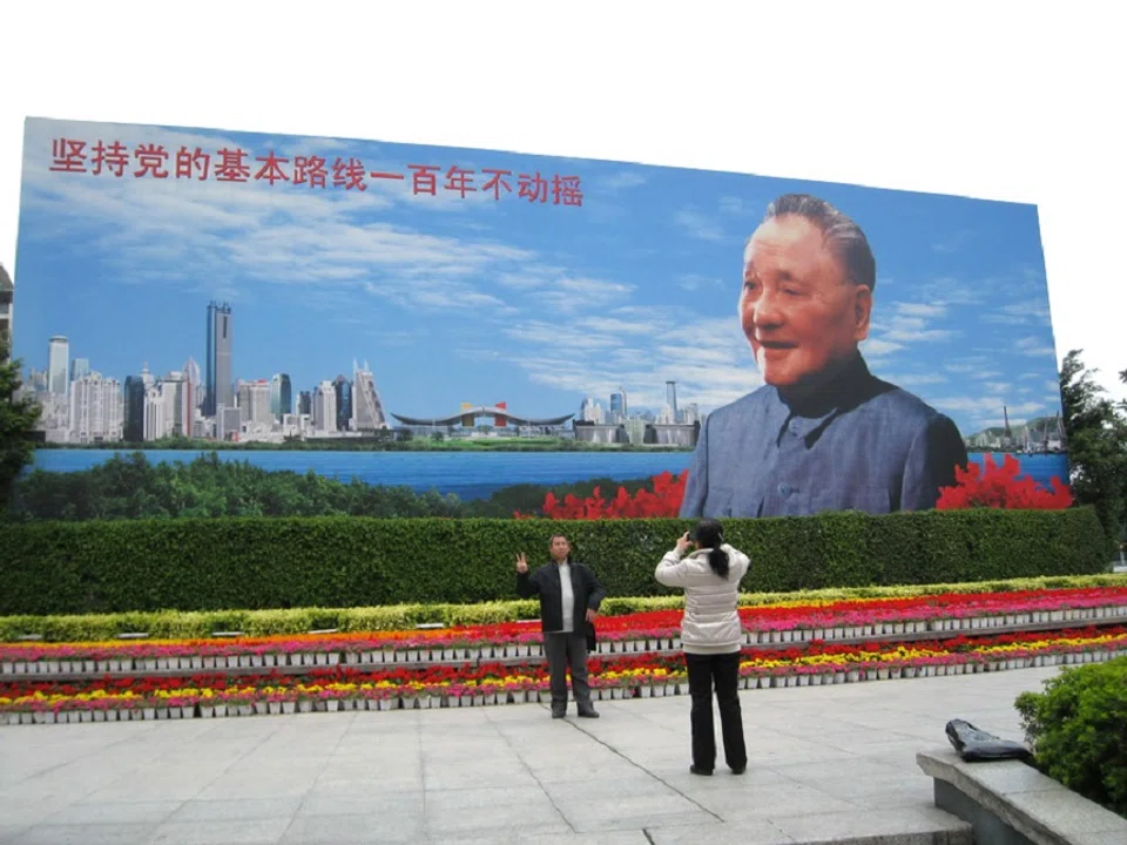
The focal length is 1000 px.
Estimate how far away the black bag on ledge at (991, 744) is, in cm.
453.5
